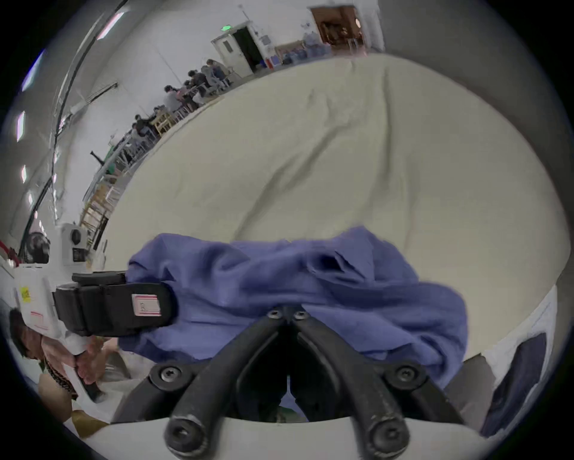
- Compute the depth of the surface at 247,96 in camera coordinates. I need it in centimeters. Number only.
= 61.6
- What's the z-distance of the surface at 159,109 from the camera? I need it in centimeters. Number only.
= 403.3
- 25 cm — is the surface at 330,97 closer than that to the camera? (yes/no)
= no
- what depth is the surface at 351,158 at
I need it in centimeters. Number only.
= 22.4
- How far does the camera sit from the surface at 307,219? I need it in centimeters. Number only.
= 20.2
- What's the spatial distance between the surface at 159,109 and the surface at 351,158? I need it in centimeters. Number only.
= 750.8
